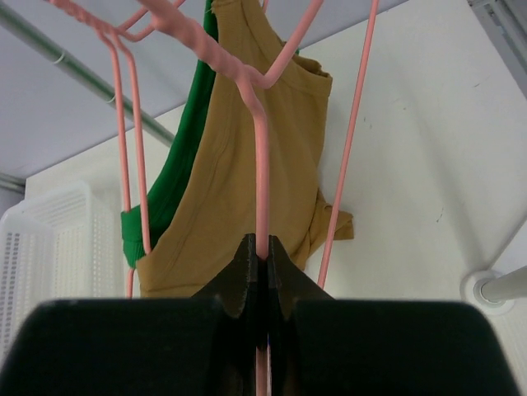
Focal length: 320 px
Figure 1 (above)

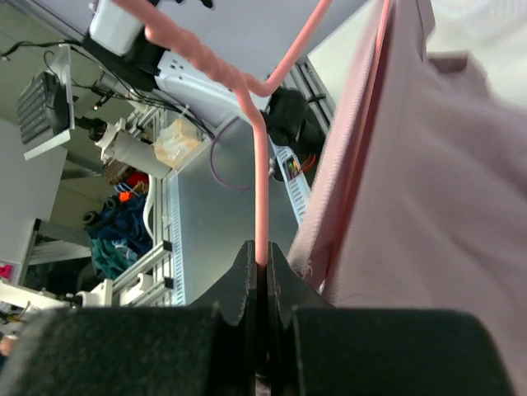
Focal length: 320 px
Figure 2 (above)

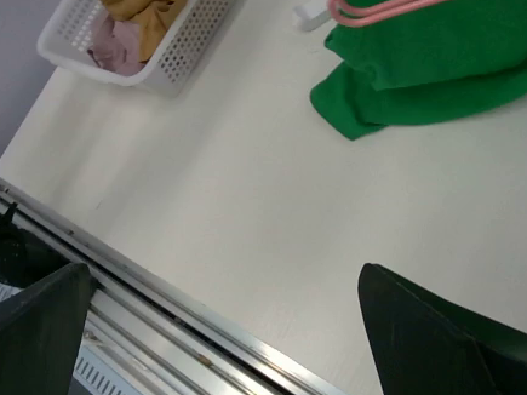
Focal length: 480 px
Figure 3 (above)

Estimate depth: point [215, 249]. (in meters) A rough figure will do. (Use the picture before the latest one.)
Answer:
0.75 meters.
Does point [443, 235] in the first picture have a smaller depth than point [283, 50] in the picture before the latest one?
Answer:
Yes.
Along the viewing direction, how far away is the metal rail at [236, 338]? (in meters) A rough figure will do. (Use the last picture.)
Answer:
0.53 meters.
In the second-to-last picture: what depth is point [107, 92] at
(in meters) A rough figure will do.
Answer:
0.80 meters.
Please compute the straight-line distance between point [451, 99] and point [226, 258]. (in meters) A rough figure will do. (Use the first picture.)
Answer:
0.46 meters.
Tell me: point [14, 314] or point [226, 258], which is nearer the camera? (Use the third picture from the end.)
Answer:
Point [226, 258].
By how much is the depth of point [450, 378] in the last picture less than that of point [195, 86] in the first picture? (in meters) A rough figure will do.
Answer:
0.16 meters.
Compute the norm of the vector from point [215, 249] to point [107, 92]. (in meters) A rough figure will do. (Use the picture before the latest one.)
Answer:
0.48 meters.
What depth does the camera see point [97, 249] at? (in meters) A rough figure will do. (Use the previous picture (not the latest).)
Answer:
1.33 meters.
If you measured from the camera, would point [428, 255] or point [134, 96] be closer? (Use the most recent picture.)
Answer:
Point [428, 255].
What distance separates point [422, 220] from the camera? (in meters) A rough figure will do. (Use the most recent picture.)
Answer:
0.51 meters.
